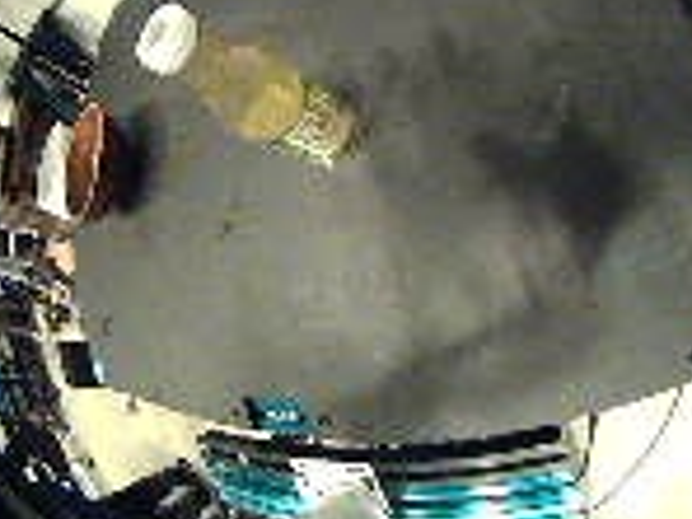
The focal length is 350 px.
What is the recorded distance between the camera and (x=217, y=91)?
0.248 metres

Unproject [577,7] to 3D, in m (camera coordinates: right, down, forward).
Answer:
(0.224, -0.254, 0.246)

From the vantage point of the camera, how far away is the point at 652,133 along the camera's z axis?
22.3 centimetres

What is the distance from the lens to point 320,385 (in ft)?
1.352

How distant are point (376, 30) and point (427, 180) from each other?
0.653 ft

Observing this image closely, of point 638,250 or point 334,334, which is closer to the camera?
point 638,250

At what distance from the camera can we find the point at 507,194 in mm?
300

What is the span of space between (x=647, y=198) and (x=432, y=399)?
274 mm

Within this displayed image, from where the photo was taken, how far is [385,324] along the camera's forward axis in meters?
0.367

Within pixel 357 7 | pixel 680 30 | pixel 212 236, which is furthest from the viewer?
pixel 212 236

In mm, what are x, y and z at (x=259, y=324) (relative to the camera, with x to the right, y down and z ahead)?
(-101, 77, 452)

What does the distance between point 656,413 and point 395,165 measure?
101.4 cm

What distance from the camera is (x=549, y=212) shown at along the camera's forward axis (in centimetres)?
28.1

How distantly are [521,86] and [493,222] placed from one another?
0.138 metres

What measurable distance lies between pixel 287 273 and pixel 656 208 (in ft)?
1.249

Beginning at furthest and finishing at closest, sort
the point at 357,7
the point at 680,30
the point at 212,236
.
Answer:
the point at 212,236 > the point at 357,7 > the point at 680,30

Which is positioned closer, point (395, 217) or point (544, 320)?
point (544, 320)

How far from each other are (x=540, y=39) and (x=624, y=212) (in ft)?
0.654

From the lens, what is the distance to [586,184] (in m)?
0.261

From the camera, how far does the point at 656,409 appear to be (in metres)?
0.758

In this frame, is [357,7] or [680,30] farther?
[357,7]

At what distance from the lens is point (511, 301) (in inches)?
11.96

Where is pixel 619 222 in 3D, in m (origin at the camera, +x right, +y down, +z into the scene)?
(0.227, -0.016, 0.249)
